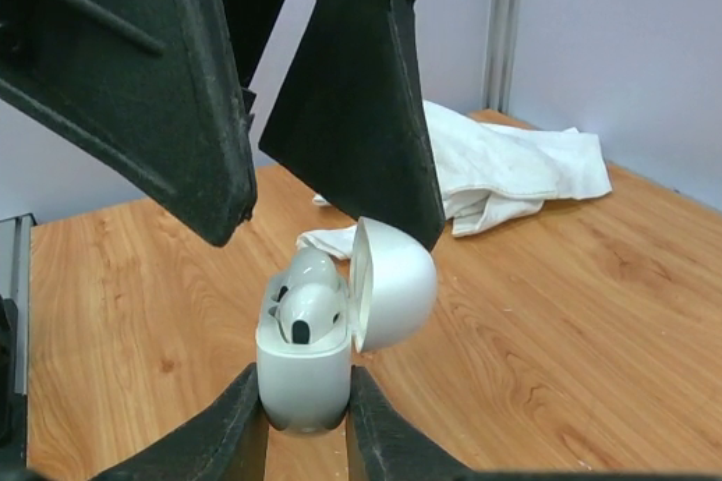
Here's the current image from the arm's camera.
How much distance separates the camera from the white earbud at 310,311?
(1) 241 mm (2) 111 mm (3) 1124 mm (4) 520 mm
2
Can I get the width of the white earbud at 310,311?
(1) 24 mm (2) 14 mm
2
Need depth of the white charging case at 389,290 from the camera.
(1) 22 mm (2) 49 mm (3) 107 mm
3
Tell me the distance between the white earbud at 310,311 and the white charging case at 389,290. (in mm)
17 mm
